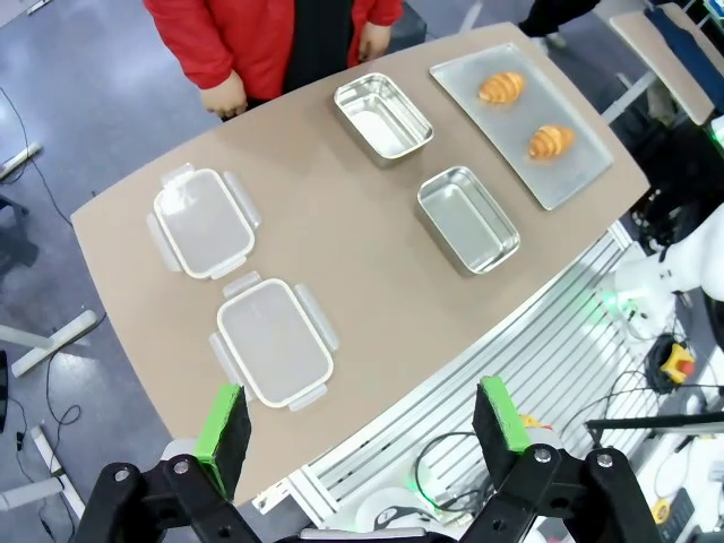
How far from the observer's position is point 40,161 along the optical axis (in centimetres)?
151.9

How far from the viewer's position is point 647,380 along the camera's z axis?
87.0cm

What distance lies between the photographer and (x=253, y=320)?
635mm

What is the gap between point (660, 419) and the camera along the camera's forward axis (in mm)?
554

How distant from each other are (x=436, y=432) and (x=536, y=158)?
61.4cm

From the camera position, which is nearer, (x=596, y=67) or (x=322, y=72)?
(x=322, y=72)

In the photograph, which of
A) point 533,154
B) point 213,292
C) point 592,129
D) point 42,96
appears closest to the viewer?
point 213,292

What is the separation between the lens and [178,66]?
5.820 feet

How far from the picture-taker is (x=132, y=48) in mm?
1762

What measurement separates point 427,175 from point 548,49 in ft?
7.626

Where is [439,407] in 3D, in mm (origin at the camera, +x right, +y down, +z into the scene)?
(155, 259, 780)

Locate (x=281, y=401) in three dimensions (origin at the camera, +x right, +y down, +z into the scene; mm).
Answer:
(-125, 191, 609)

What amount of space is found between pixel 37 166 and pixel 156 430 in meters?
1.393

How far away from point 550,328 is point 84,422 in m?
1.655

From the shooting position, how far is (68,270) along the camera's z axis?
56.45 inches

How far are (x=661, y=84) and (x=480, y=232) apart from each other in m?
2.067

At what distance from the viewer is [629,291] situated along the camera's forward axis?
0.859 metres

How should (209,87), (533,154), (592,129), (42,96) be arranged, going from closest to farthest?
(209,87) → (533,154) → (592,129) → (42,96)

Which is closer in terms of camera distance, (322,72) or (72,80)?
(322,72)

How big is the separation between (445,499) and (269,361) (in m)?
0.448

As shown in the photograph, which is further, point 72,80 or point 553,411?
point 72,80

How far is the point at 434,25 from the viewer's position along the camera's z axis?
2133 mm

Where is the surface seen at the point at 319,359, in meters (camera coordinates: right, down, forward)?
(-0.066, 0.128, 0.636)
